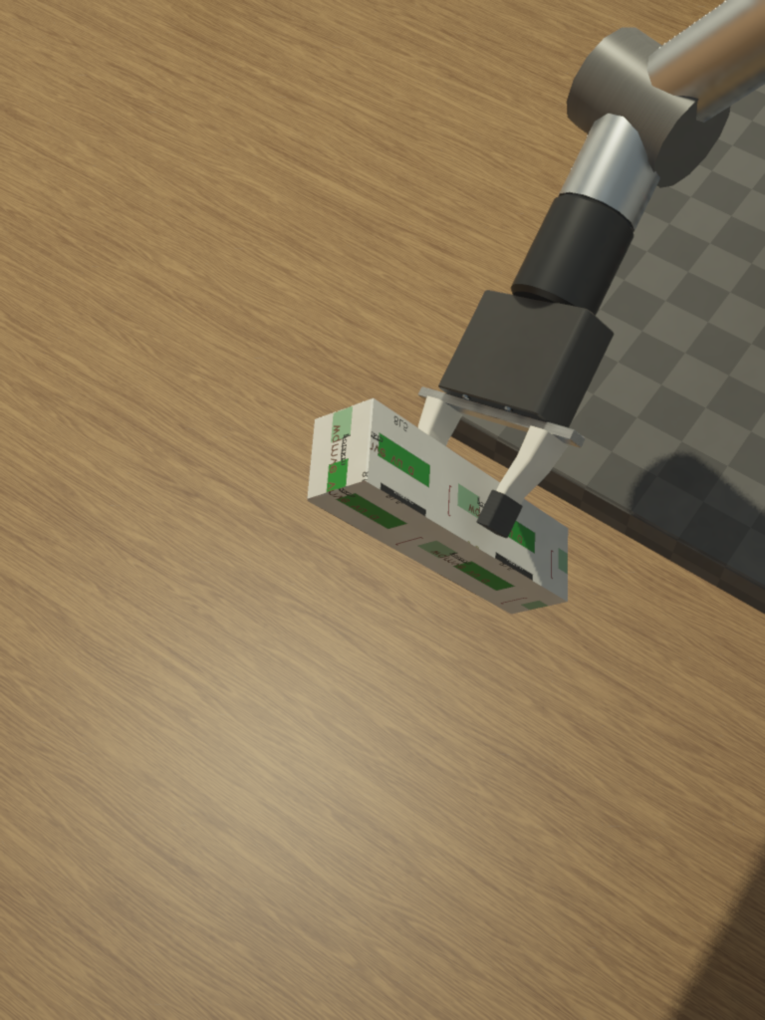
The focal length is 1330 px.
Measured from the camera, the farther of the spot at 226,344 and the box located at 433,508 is the spot at 226,344.
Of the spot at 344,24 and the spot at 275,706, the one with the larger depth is the spot at 344,24.
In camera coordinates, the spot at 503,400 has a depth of 0.73 m.
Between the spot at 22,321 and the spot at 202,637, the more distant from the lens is the spot at 22,321.
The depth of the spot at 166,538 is 1.81 m.
